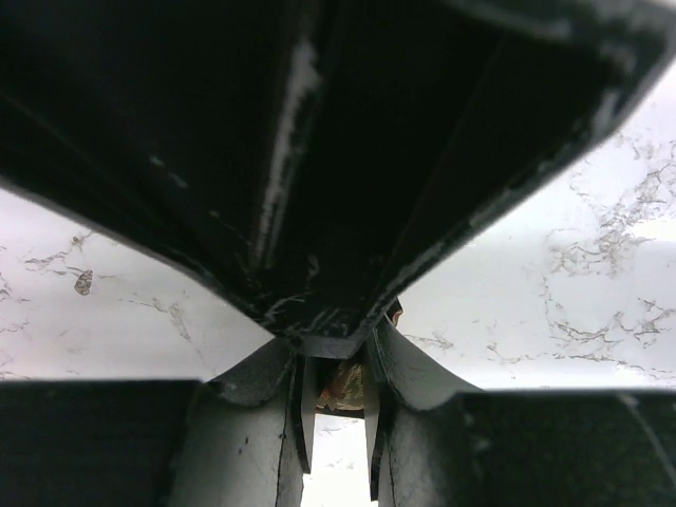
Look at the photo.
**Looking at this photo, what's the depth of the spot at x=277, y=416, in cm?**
7.4

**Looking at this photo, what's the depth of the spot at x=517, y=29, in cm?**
3.0

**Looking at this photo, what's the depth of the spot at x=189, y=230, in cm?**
6.1

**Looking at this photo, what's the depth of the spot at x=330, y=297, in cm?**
7.2

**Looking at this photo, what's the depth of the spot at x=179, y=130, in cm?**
4.7

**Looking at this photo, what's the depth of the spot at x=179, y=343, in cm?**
16.3

